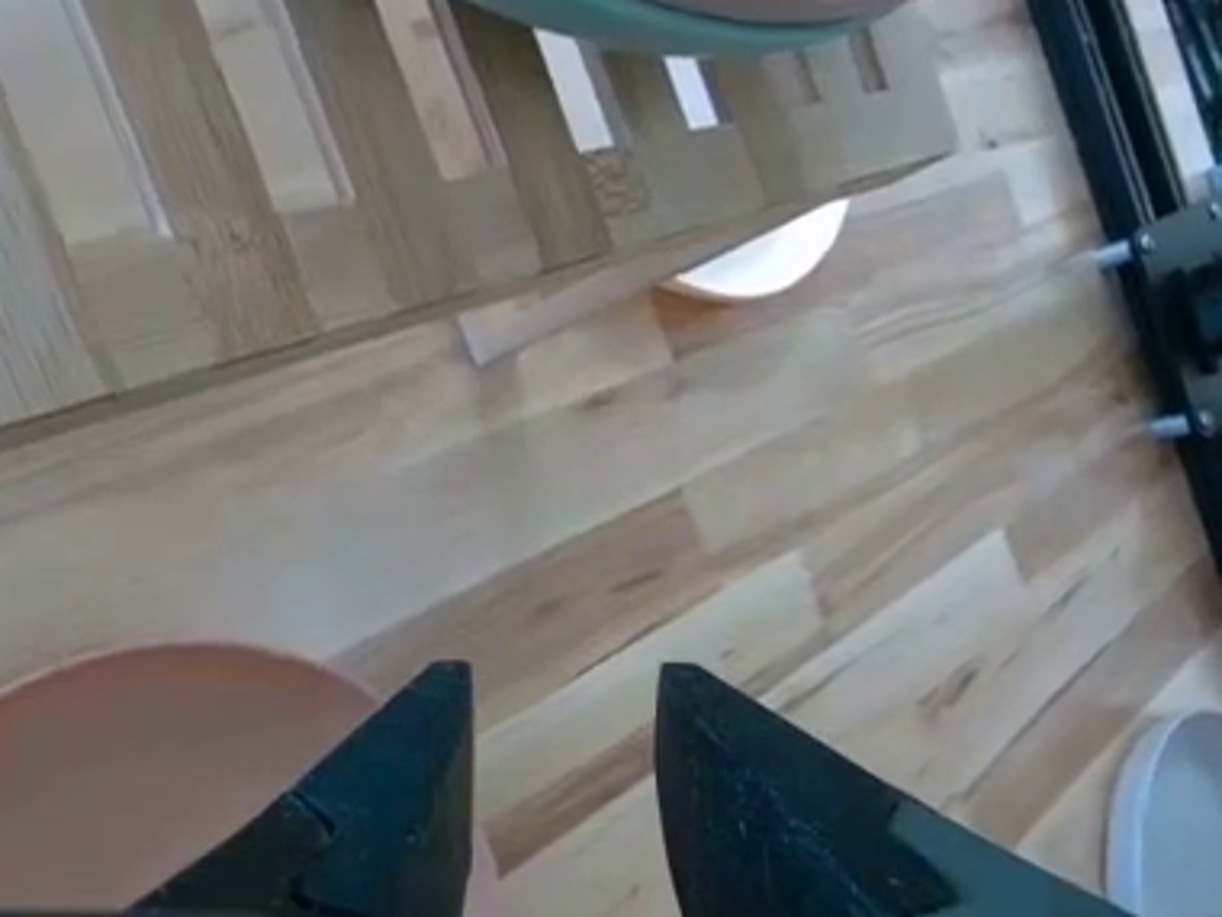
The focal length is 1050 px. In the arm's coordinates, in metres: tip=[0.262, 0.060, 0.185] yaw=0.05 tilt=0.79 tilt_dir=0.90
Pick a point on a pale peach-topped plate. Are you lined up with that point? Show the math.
Pale peach-topped plate: at (101, 773)
Spot straight below the gripper: (111, 739)
Offset right in the image ~ 0.000 m
Offset up in the image ~ -0.009 m
Image right, in the arm's axes = (cos(yaw), sin(yaw)) = (cos(0.05), sin(0.05)) = (0.999, 0.050)
Image up, in the arm's axes = (-sin(yaw), cos(yaw)) = (-0.050, 0.999)
Move = offset right * image right + offset up * image up = 0.000 * (0.999, 0.050) + (-0.009) * (-0.050, 0.999) = (0.000, -0.009) m
Goal = tip + move = (0.262, 0.060) + (0.000, -0.009) = (0.262, 0.051) m
Distance to move = sqrt(0.000**2 + (-0.009)**2) = 0.009 m
Lined up (within 0.02 m)? 0.009 < 0.02, so yes
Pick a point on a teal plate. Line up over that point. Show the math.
Teal plate: at (522, 1)
Spot straight below the gripper: (111, 739)
Offset right in the image ~ 0.001 m
Offset up in the image ~ 0.093 m
Image right, in the arm's axes = (cos(yaw), sin(yaw)) = (cos(0.05), sin(0.05)) = (0.999, 0.050)
Image up, in the arm's axes = (-sin(yaw), cos(yaw)) = (-0.050, 0.999)
Move = offset right * image right + offset up * image up = 0.001 * (0.999, 0.050) + 0.093 * (-0.050, 0.999) = (-0.004, 0.093) m
Goal = tip + move = (0.262, 0.060) + (-0.004, 0.093) = (0.258, 0.153) m
Distance to move = sqrt((-0.004)**2 + 0.093**2) = 0.093 m
Lined up to begin with (within 0.02 m)? 0.093 >= 0.02, so no
